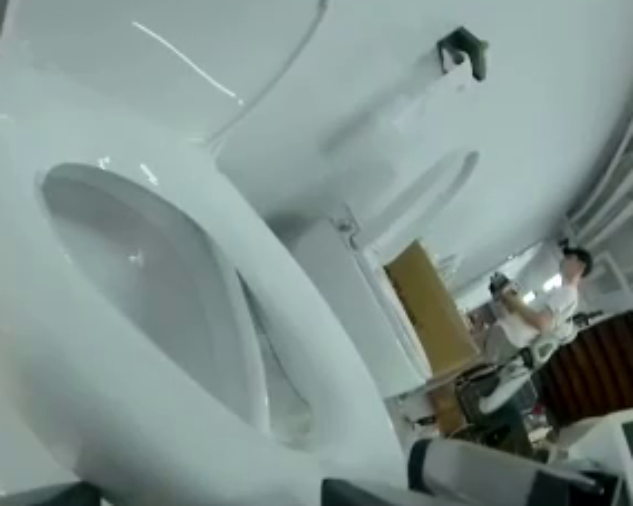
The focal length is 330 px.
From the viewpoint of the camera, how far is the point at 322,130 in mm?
1076

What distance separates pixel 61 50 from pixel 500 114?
1640 mm

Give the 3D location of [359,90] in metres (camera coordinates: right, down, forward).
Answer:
(0.141, -0.476, 1.009)

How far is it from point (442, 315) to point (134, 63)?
1.589 metres

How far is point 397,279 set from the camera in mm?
1718

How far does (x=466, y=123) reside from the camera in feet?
4.656

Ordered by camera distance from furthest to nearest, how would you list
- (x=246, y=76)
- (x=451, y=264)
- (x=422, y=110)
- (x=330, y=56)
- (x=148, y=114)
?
1. (x=451, y=264)
2. (x=422, y=110)
3. (x=330, y=56)
4. (x=246, y=76)
5. (x=148, y=114)

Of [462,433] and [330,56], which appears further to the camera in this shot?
[462,433]

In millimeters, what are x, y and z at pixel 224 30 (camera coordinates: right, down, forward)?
(-95, -278, 382)

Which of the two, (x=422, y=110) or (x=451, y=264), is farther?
(x=451, y=264)

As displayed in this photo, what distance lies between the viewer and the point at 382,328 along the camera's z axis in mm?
1066

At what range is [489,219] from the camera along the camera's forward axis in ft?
8.806

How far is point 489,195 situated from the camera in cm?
223.0

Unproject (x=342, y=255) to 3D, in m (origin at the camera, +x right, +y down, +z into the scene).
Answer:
(0.084, 0.006, 1.142)

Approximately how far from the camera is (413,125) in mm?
1039

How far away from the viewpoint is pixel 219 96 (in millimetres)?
440

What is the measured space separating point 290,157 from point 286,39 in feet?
2.172

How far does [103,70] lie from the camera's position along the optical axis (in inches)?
12.31

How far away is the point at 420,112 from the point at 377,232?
37.7cm

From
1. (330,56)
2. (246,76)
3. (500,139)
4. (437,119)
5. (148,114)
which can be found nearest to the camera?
(148,114)

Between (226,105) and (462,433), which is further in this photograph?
(462,433)

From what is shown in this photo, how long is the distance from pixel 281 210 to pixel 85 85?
1039 millimetres

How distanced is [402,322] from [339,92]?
0.816m
